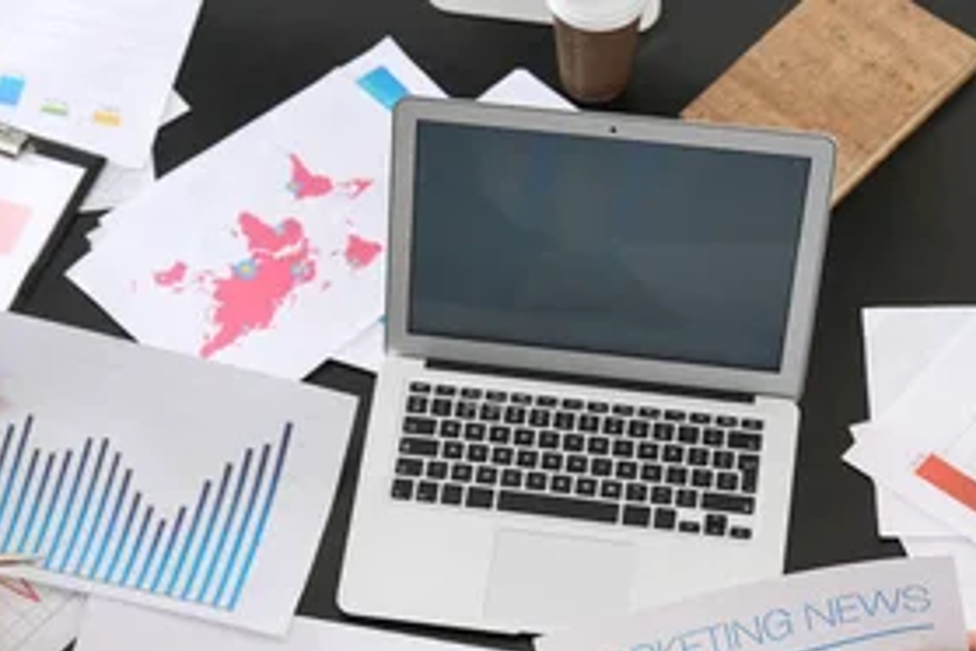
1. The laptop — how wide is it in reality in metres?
Around 0.31m.
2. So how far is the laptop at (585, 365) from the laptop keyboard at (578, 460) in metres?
Around 0.07m.
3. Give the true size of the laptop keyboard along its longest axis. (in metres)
Around 0.26m.
